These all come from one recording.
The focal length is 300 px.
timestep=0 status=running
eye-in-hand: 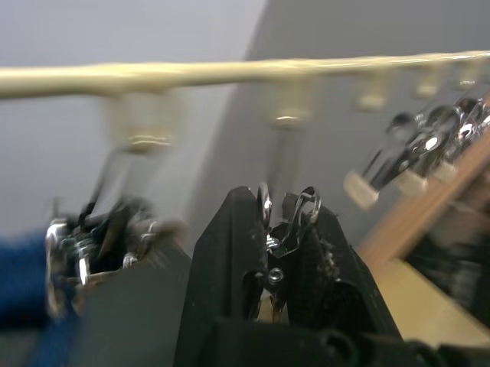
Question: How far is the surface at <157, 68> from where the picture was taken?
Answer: 8.9 cm.

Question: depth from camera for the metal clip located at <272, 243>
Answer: 7.9 cm.

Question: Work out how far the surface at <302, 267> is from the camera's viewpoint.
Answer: 7.5 cm.

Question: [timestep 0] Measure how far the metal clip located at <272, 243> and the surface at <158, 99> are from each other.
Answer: 5.7 cm.

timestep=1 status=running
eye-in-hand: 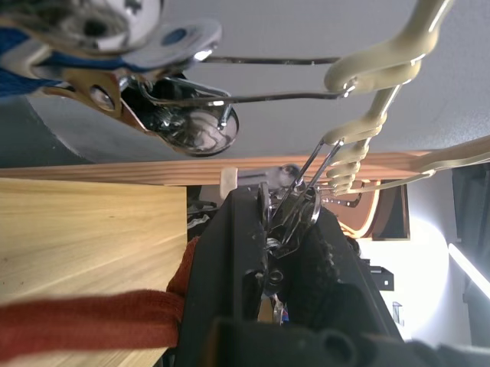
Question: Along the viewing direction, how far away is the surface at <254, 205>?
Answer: 7.8 cm.

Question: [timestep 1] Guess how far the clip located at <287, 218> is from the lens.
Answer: 7.8 cm.

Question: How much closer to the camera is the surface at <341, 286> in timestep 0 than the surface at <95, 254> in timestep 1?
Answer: 30.3 cm.

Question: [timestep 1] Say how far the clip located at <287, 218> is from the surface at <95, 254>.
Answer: 35.7 cm.

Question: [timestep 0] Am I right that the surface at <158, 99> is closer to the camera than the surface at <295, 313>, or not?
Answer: No.

